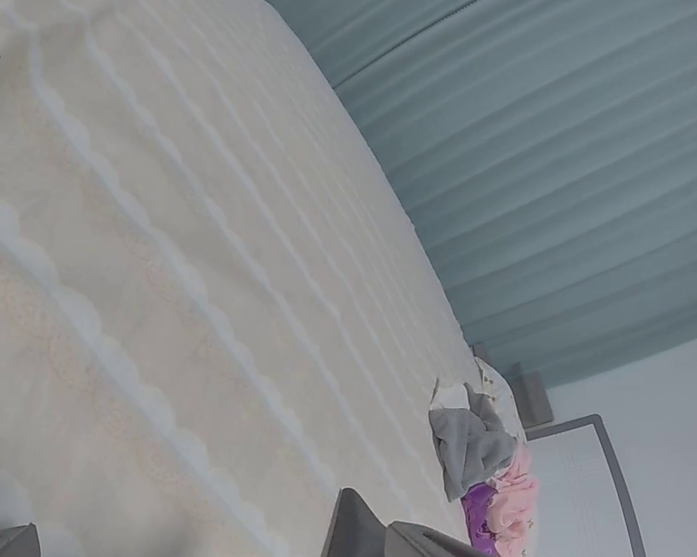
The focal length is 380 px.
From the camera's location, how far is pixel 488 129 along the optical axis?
4.996 ft

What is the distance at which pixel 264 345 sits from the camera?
0.252 metres

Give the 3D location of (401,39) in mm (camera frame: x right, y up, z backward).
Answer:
(255, 921, -1430)

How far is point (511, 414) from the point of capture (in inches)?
51.37

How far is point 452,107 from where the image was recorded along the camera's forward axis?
1.512 metres

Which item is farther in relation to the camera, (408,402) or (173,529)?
(408,402)

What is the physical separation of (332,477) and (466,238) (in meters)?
1.567

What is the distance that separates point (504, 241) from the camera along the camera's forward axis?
168.3 cm

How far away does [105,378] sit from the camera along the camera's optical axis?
5.19 inches

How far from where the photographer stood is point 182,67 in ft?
1.080

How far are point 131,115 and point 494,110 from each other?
1557 millimetres

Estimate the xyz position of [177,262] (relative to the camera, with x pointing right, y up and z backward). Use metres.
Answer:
(-0.098, 0.011, -0.206)

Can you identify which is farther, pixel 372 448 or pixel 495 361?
pixel 495 361

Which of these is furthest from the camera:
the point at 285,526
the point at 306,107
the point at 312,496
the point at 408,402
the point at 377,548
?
the point at 306,107

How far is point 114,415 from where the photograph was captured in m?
0.128

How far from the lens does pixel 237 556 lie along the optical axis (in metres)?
0.153

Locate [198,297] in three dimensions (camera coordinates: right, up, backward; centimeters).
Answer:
(-8.7, -0.9, -21.0)

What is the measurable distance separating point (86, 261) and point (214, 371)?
0.093 metres

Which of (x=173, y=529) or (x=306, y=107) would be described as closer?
(x=173, y=529)

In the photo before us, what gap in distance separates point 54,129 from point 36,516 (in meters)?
0.196

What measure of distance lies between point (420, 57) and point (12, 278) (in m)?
1.648

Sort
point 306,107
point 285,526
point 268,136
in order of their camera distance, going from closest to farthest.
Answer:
point 285,526
point 268,136
point 306,107

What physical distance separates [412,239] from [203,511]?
1.109m
